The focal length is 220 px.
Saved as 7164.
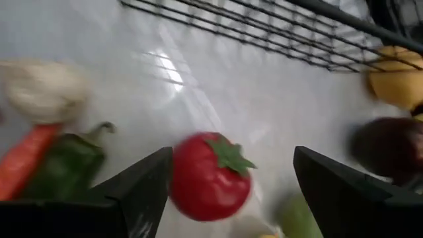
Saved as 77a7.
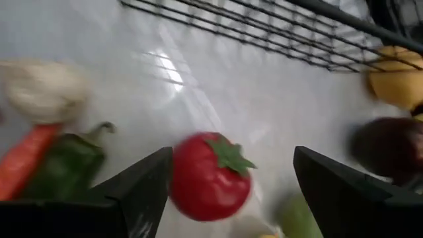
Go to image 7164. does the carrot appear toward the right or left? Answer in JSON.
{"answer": "left"}

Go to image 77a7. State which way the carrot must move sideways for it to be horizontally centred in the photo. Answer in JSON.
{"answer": "right"}

